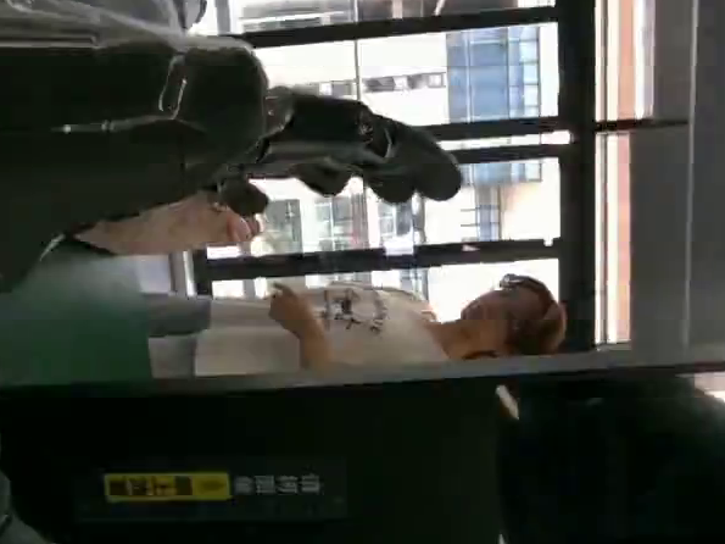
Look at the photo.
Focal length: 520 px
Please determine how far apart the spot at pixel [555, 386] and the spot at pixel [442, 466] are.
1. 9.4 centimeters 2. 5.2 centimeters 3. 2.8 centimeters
1.
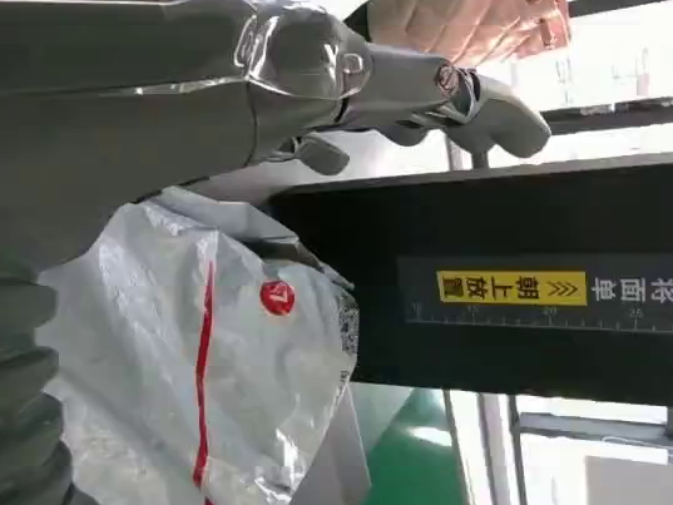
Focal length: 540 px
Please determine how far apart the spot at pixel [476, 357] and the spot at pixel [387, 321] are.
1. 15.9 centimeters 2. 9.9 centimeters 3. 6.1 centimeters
3.
